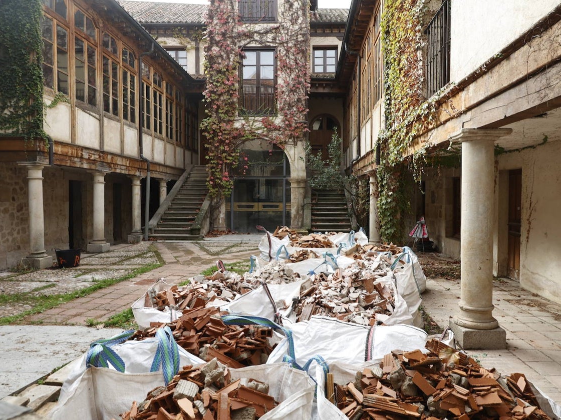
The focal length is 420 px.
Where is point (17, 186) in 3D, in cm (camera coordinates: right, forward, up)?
(-626, 1007, 56)

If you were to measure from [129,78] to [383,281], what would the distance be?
39.8ft

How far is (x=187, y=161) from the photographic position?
1980 centimetres

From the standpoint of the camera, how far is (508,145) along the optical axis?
6.90m

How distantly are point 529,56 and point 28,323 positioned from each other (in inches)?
239

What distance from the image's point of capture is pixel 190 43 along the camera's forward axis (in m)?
20.5

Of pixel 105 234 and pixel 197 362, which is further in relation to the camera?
pixel 105 234

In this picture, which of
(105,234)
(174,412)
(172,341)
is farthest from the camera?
(105,234)

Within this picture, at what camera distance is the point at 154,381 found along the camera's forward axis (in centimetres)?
213

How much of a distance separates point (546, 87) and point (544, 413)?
7.09ft

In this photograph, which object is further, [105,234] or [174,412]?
[105,234]

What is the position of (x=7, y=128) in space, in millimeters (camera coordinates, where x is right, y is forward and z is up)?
(-5592, 8647, 1676)

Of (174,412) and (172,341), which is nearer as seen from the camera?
(174,412)

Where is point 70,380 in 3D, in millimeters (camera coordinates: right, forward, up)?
(-1073, 2160, -876)

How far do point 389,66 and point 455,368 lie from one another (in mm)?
7239

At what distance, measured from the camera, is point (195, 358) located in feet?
7.89

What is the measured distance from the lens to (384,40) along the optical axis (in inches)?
337

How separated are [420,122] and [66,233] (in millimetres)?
10778

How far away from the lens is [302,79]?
1655cm

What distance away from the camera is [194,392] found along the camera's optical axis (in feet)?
6.19

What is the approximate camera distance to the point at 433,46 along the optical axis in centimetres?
640

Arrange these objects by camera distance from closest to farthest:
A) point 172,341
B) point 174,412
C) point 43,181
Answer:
1. point 174,412
2. point 172,341
3. point 43,181

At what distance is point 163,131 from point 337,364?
15.6 meters
